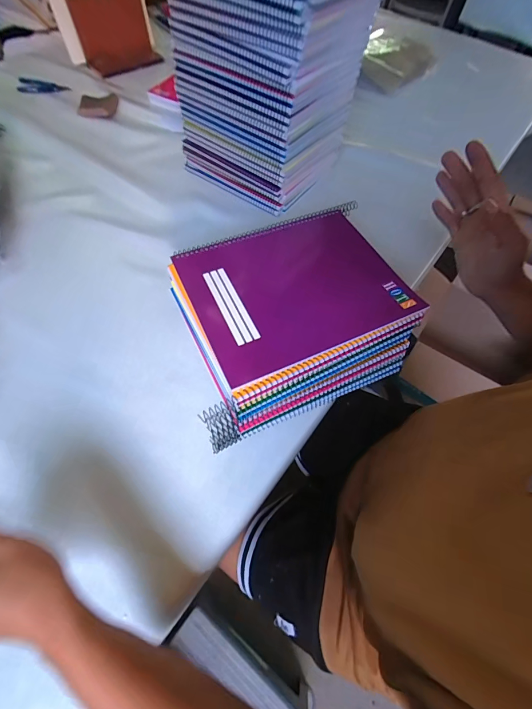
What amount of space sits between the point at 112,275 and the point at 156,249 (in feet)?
0.294

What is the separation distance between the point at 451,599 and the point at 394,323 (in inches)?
10.09

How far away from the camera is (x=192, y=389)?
0.440 m

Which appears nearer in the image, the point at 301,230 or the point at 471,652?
the point at 471,652

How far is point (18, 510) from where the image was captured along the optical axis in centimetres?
34.9

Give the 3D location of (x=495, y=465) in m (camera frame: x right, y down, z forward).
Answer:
(0.165, 0.080, 0.230)

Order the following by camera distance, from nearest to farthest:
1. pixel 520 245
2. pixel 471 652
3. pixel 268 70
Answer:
pixel 471 652 < pixel 520 245 < pixel 268 70

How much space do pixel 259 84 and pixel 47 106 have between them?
0.619 metres

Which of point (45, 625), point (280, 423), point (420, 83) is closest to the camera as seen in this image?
point (45, 625)

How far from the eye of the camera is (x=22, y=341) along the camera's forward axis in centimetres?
46.5

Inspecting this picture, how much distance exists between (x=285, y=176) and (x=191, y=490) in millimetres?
522

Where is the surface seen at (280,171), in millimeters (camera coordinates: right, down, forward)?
(24, -316, 552)

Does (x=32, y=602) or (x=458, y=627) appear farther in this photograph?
(x=32, y=602)

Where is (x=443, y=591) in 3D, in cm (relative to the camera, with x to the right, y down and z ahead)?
(11.0, 14.7, 19.8)

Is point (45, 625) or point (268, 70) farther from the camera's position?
point (268, 70)

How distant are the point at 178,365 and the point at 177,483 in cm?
15.9

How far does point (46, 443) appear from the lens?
395 millimetres

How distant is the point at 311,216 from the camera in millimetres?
450

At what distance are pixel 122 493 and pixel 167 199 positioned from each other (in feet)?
1.819

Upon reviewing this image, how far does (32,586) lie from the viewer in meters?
0.237

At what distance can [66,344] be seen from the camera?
468 millimetres

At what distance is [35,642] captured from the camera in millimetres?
226

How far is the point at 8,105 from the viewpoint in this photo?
0.762m
